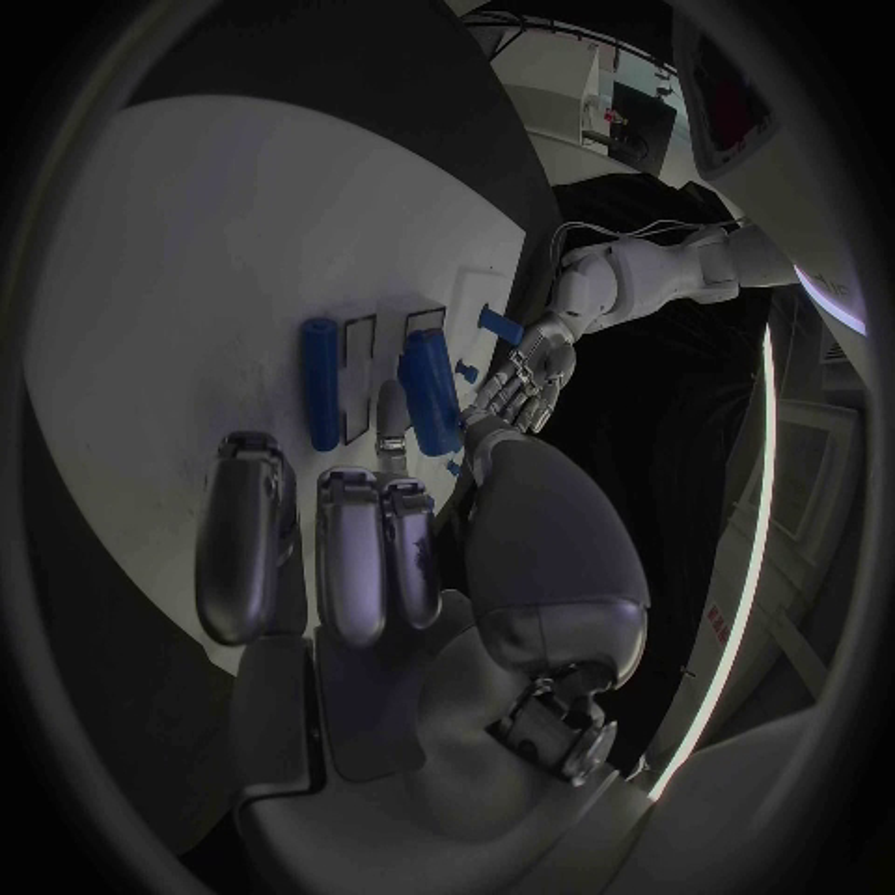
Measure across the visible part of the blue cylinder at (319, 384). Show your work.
Actual size ≈ 5.0 cm
Opposite edges: (319, 319), (319, 450)
Size in pixels = 450 − 319 = 131 px
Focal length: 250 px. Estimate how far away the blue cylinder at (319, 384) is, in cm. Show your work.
Depth = focal length × actual size ÷ size in pixels = 250 × 5.0 ÷ 131 = 9.5 cm
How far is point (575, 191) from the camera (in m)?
0.885
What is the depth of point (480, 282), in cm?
20.0
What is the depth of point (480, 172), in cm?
13.8
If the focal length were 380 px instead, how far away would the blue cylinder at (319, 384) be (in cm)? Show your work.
Depth = focal length × actual size ÷ size in pixels = 380 × 5.0 ÷ 131 = 14.5 cm
